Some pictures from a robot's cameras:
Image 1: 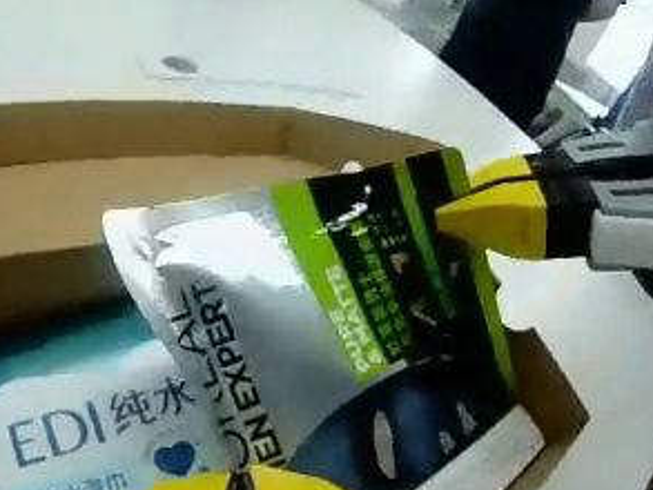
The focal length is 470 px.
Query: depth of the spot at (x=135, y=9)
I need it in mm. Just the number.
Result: 536
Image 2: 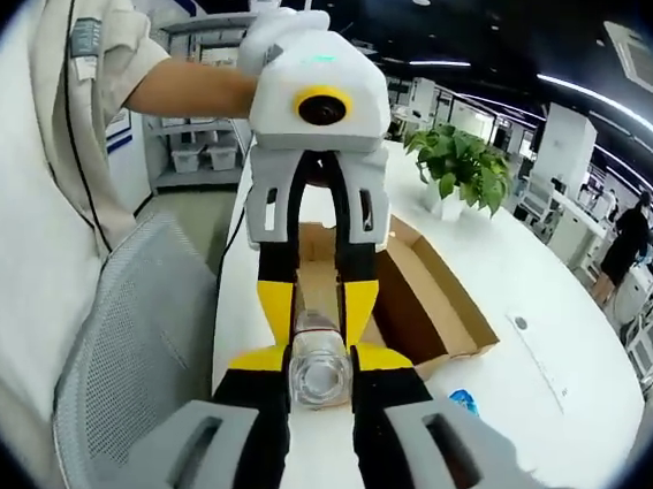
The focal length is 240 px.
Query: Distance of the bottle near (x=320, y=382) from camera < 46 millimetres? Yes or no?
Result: no
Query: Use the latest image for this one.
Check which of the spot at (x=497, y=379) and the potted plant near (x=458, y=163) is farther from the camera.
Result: potted plant near (x=458, y=163)
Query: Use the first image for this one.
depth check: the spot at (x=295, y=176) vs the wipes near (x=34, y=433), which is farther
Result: spot at (x=295, y=176)
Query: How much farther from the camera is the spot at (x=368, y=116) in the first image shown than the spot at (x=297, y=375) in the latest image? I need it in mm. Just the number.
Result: 471
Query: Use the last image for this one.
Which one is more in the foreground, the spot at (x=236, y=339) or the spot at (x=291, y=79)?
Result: spot at (x=291, y=79)
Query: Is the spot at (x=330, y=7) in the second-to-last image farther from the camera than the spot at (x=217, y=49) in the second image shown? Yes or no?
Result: no
